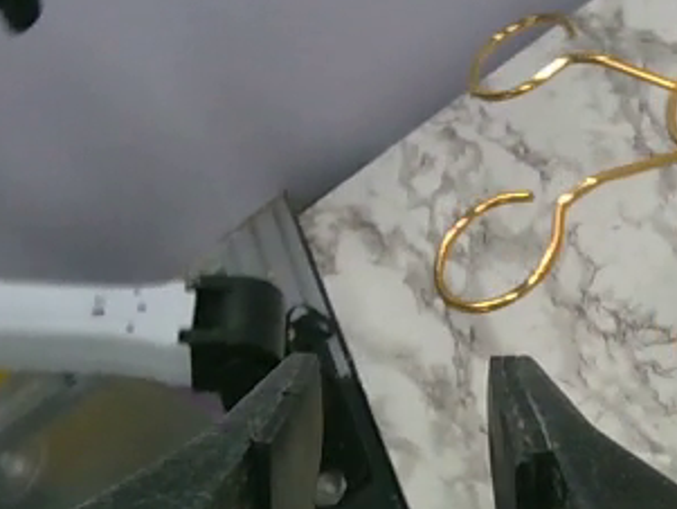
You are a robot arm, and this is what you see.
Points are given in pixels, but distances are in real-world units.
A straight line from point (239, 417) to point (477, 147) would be 29.0 inches long.
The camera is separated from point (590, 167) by 28.5 inches.
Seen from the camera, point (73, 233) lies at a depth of 36.7 inches.
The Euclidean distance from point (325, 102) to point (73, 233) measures 11.3 inches.
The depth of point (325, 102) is 35.8 inches.
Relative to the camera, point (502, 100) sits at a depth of 33.0 inches.
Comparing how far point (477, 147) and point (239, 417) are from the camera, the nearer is point (239, 417).
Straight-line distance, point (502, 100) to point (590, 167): 5.8 inches.
